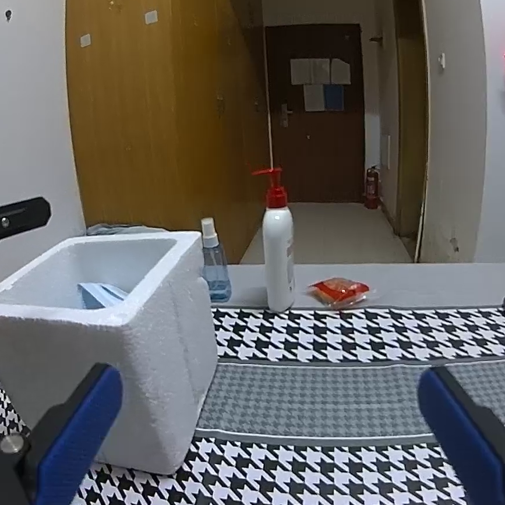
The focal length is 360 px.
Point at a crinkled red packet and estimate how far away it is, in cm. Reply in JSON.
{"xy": [342, 290], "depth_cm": 51.2}
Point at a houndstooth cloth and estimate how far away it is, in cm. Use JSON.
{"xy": [327, 486], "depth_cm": 25.1}
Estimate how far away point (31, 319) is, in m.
0.21
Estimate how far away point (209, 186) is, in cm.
188.9
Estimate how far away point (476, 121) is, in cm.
121.7
